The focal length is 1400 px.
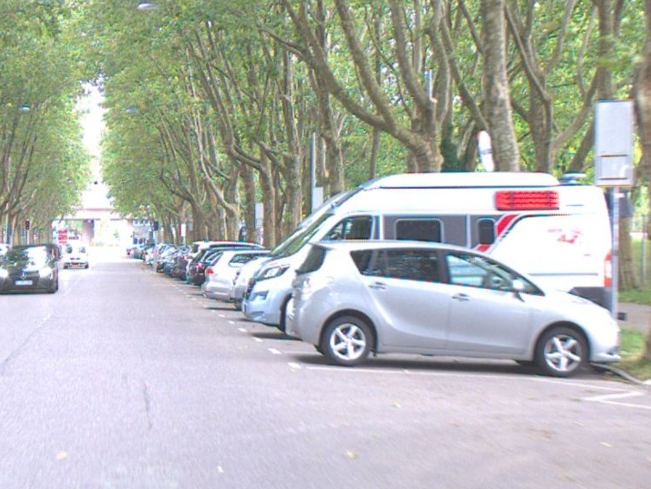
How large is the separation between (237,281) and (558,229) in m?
7.61

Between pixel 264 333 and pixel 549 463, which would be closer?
pixel 549 463

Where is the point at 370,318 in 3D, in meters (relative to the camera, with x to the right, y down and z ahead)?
(0.58, 0.92, 18.68)

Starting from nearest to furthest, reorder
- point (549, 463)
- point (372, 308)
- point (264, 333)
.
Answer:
point (549, 463) < point (372, 308) < point (264, 333)

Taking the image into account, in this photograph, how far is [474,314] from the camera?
1852 centimetres

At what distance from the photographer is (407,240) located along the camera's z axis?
1883 cm

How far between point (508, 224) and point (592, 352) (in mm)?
5018

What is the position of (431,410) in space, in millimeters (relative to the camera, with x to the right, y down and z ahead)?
(1015, 1523, 13700)

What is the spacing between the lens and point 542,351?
18.7m

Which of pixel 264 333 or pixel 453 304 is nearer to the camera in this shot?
pixel 453 304

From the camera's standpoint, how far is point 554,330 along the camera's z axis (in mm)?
18637

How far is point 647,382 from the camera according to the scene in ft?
59.6

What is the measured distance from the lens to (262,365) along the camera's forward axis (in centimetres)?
1776

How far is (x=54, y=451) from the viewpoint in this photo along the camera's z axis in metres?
10.4

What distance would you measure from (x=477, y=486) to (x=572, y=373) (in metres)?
9.48

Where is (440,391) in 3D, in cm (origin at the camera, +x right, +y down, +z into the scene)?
(125, 154, 1560)

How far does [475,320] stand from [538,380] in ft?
4.01

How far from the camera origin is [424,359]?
19.9 metres

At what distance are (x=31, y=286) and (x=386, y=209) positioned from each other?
21.6 m

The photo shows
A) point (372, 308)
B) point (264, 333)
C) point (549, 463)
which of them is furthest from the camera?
point (264, 333)

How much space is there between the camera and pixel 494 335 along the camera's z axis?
1858 cm

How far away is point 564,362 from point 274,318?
5.92m
